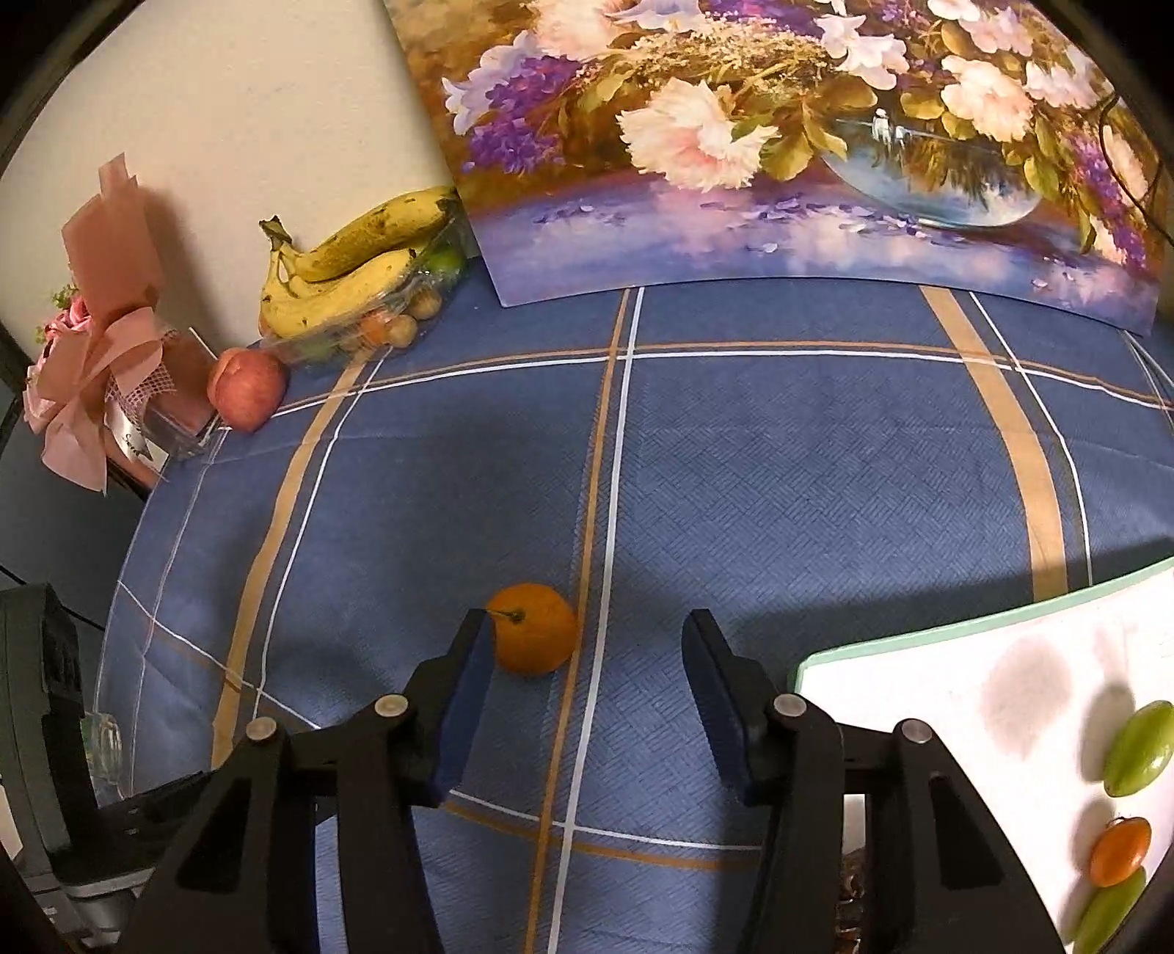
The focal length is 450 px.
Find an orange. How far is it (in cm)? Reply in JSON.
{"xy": [536, 624], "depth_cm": 15.4}
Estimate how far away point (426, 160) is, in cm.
26.8
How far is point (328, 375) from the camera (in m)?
0.335
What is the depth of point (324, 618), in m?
0.209
